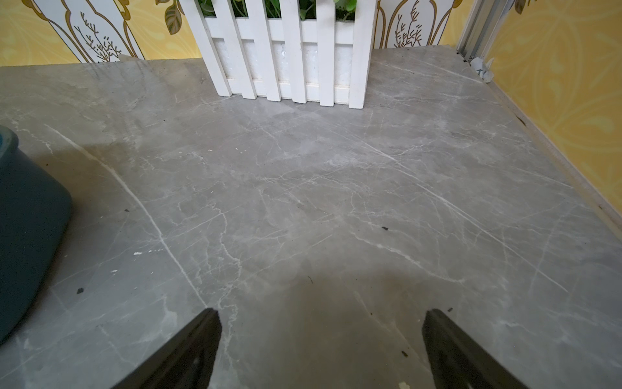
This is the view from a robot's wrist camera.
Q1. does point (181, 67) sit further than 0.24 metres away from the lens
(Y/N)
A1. Y

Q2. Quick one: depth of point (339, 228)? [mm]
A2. 184 millimetres or so.

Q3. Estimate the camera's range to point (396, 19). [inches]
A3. Approximately 14.0 inches.

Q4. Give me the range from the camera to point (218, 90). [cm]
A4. Looks like 30.4 centimetres.

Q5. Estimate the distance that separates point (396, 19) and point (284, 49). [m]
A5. Roughly 0.225 metres in a straight line.

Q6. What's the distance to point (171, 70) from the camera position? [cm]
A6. The depth is 36.7 centimetres.

